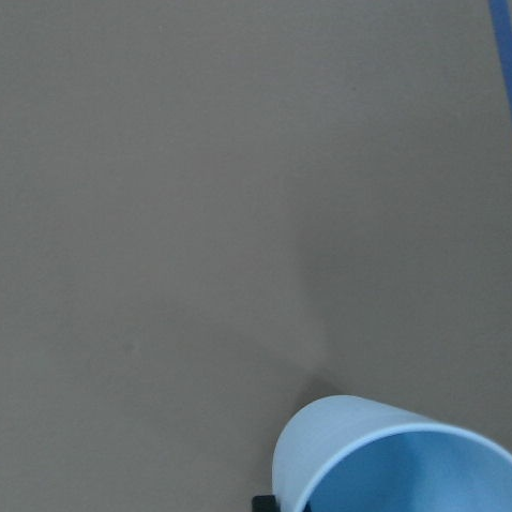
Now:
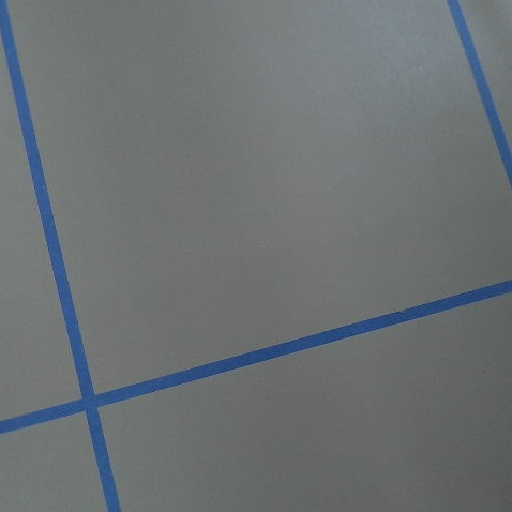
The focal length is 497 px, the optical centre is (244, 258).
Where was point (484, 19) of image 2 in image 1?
out of view
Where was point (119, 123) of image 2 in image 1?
out of view
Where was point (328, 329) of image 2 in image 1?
out of view
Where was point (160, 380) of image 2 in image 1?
out of view
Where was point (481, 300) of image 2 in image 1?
out of view
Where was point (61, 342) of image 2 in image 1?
out of view
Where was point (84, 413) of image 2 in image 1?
out of view
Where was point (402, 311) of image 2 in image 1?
out of view
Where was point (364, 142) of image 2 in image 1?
out of view
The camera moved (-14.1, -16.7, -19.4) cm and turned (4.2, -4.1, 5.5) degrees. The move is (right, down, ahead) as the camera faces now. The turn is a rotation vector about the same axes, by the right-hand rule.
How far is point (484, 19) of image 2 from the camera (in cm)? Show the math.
Same point in image 1: out of view, so can't triangulate
Depth ≈ 46.0 cm
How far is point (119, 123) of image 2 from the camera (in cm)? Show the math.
Same point in image 1: out of view, so can't triangulate
Depth ≈ 43.5 cm
